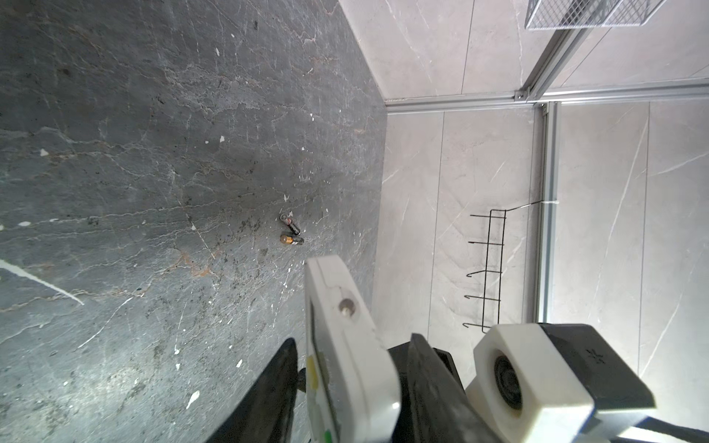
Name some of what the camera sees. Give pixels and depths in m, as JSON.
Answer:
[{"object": "batteries", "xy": [292, 240], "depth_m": 0.332}]

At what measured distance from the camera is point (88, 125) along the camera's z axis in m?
0.143

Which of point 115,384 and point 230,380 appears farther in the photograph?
point 230,380

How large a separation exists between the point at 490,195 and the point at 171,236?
0.805m

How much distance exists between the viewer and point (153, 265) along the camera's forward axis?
0.181m

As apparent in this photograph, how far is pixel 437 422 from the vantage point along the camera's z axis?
61 mm

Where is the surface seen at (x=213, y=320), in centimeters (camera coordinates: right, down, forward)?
(-13.3, 9.7, 23.4)

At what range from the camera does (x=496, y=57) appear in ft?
1.948

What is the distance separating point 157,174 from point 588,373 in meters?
0.256

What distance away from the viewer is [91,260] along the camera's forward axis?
149 mm

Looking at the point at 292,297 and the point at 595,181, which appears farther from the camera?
the point at 595,181

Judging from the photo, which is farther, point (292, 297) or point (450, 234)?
point (450, 234)

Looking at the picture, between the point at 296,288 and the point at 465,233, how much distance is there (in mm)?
603

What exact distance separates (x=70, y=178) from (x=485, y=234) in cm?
84.4

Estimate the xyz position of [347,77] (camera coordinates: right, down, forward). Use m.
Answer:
(-0.014, -0.245, 0.488)

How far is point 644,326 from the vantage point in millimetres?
632

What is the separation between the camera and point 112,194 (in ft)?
0.511

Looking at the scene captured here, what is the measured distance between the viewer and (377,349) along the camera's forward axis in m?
0.068
